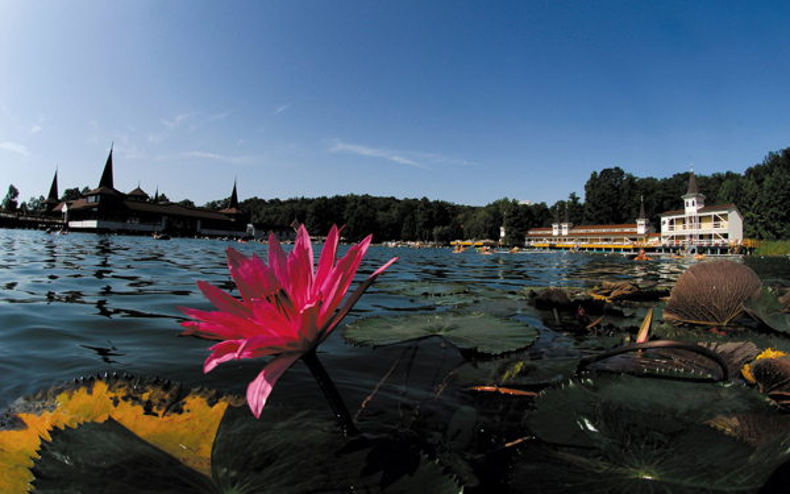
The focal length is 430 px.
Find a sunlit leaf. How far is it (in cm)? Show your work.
Location: (447, 328)
Edge pixels: (344, 328), (536, 333)
Size in the image = √((536 − 344)² + (333 − 328)²) = 192 px
Physical size ≈ 28.2 cm
Distance from the camera = focal length × physical size ÷ size in the image = 430 × 28.2 ÷ 192 = 63.2 cm
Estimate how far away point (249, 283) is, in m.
0.503
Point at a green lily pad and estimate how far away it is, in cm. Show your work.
Location: (635, 398)
Edge pixels: (527, 416), (761, 395)
Size in the image = √((761 − 527)² + (416 − 395)²) = 235 px
Physical size ≈ 28.7 cm
Distance from the camera = focal length × physical size ÷ size in the image = 430 × 28.7 ÷ 235 = 52.5 cm
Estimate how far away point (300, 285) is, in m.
0.502
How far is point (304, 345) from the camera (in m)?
0.493
